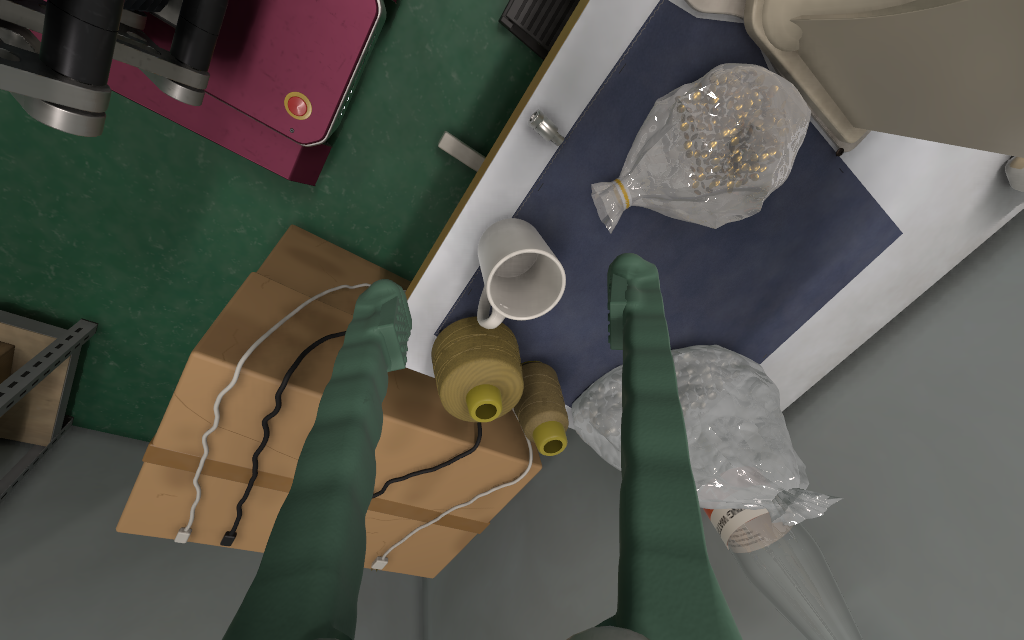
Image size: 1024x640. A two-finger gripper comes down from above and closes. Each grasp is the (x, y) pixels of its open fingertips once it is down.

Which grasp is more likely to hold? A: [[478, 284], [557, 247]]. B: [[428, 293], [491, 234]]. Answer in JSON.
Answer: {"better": "A", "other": "slips"}

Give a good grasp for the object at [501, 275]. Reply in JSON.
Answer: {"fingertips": [[481, 290], [560, 253]]}

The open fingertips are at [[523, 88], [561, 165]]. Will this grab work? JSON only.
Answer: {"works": true}

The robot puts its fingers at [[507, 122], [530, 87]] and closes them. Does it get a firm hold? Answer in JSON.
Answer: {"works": false, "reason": "misses"}

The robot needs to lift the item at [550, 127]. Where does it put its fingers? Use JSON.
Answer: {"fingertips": [[533, 144], [557, 111]]}

